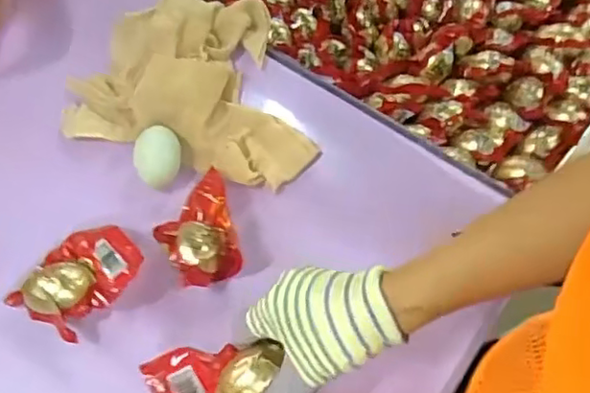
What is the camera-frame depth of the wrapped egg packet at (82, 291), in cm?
53.3
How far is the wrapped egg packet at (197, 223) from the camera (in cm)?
55.4
